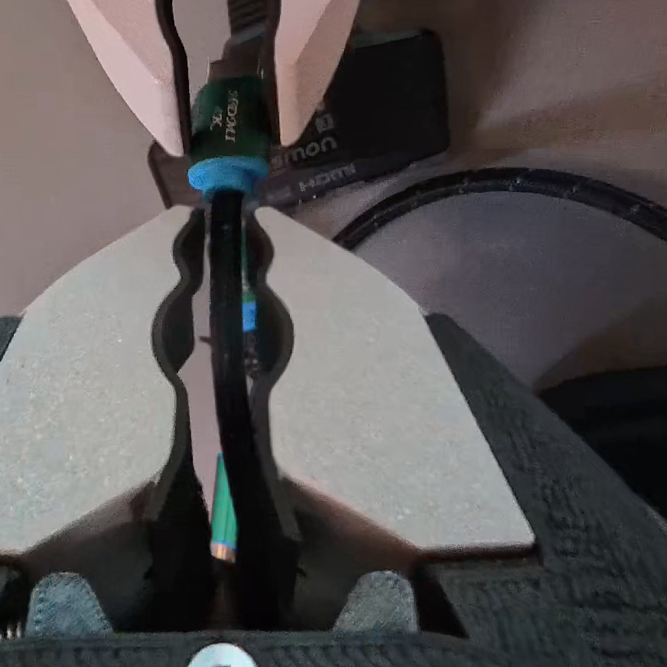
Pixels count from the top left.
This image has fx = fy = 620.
lens-to-pixel (144, 454) distance - 7.3 cm
lens-to-pixel (476, 398) distance - 8.7 cm
lens-to-pixel (353, 639) distance - 5.7 cm
lens-to-pixel (230, 561) distance - 11.4 cm
lens-to-pixel (272, 118) distance - 13.4 cm
lens-to-pixel (401, 114) distance - 17.7 cm
